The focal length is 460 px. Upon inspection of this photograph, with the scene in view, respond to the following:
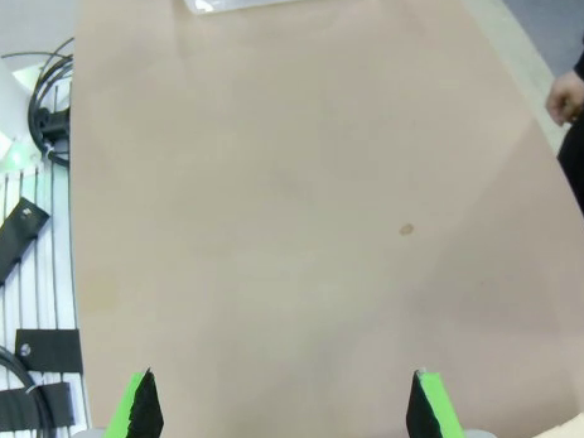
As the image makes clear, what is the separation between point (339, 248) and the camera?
0.466m

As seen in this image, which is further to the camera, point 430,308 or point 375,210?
point 375,210

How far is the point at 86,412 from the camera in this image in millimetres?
516

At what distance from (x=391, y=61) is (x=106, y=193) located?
39.7 cm

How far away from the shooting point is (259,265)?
45.6 cm

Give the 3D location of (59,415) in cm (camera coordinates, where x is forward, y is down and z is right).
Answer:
(50.1, 25.3, -30.0)

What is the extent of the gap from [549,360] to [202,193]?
0.418 meters

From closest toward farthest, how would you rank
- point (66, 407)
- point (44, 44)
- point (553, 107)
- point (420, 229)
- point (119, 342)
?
point (119, 342) → point (420, 229) → point (66, 407) → point (553, 107) → point (44, 44)

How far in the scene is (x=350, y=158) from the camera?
0.510 meters

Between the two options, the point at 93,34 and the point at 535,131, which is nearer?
the point at 535,131

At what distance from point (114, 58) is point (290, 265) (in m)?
0.383

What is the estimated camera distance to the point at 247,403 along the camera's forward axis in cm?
39.9

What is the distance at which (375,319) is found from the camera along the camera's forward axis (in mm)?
435

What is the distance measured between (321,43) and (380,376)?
16.71 inches

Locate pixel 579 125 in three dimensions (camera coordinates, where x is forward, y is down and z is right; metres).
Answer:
(0.647, -0.162, 0.479)

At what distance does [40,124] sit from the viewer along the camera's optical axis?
0.666 metres

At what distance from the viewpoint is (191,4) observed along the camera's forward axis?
0.579 m

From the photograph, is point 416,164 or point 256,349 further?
point 416,164

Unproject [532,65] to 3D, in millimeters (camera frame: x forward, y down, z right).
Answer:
(1793, -706, 1092)

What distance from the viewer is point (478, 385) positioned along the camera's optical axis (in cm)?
40.8

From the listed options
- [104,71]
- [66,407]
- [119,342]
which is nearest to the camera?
[119,342]

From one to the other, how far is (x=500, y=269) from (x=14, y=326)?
64.1 cm

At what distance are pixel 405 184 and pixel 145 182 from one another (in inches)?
11.40
